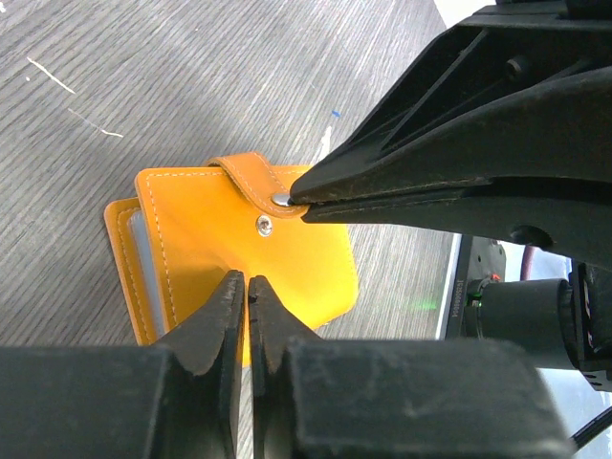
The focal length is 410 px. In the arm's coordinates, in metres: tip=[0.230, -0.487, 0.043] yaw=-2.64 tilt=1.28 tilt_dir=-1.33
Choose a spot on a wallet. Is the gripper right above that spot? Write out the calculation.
Wallet: pixel (210, 222)
Where the gripper would land: (244, 281)
Offset right in the picture ≈ -0.014 m
Offset up in the picture ≈ 0.020 m
Picture right, in the arm's axes = (cos(yaw), sin(yaw)) = (cos(-2.64), sin(-2.64)) = (-0.877, -0.481)
Picture up, in the arm's axes = (-sin(yaw), cos(yaw)) = (0.481, -0.877)
Move = offset right × picture right + offset up × picture up = -0.014 × (-0.877, -0.481) + 0.020 × (0.481, -0.877) = (0.022, -0.011) m
Target = tip + move = (0.230, -0.487) + (0.022, -0.011) = (0.252, -0.498) m
Distance to move = √(0.022² + (-0.011)²) = 0.025 m
Lined up (within 0.02 m)? 0.025 ≥ 0.02, so no
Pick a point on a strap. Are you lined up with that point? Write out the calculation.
Strap: pixel (250, 171)
Where the gripper would land: (244, 281)
Offset right in the picture ≈ 0.001 m
Offset up in the picture ≈ 0.044 m
Picture right, in the arm's axes = (cos(yaw), sin(yaw)) = (cos(-2.64), sin(-2.64)) = (-0.877, -0.481)
Picture up, in the arm's axes = (-sin(yaw), cos(yaw)) = (0.481, -0.877)
Move = offset right × picture right + offset up × picture up = 0.001 × (-0.877, -0.481) + 0.044 × (0.481, -0.877) = (0.020, -0.039) m
Target = tip + move = (0.230, -0.487) + (0.020, -0.039) = (0.250, -0.526) m
Distance to move = √(0.020² + (-0.039)²) = 0.044 m
Lined up (within 0.02 m)? 0.044 ≥ 0.02, so no
